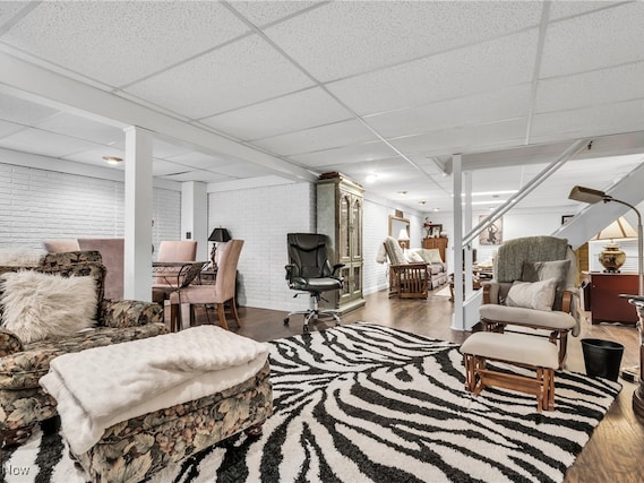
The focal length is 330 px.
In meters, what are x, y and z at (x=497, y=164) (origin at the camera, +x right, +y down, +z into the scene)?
(2.36, -1.03, 4.44)

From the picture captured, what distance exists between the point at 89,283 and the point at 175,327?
1.61 m

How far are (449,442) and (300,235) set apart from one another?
136 inches

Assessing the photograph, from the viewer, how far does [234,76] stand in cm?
236

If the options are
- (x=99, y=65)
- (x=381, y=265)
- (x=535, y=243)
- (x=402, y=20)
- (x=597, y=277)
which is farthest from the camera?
(x=381, y=265)

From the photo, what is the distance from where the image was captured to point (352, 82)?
7.97 ft

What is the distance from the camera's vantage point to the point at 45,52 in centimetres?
210

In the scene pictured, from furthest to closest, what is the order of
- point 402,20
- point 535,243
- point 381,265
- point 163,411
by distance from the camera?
point 381,265, point 535,243, point 402,20, point 163,411

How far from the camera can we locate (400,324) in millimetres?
4352

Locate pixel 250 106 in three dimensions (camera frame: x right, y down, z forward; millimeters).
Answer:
(-606, -1150, 2874)

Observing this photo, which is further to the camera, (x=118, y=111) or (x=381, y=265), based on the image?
(x=381, y=265)

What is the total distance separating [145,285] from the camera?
2862 millimetres

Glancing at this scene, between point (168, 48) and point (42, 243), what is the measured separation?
12.6 feet

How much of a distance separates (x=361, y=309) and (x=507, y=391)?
3253 mm

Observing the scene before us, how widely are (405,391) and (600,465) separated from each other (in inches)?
41.1

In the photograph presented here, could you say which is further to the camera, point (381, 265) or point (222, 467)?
point (381, 265)

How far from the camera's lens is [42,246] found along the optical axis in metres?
4.46

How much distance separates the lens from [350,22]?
70.0 inches

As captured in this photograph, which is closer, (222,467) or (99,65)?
(222,467)

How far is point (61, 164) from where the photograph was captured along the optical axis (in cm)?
469

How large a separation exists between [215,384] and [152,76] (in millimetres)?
2125

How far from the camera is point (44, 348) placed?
1.84 metres

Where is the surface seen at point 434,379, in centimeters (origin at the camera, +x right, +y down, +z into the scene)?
(84, 103, 248)
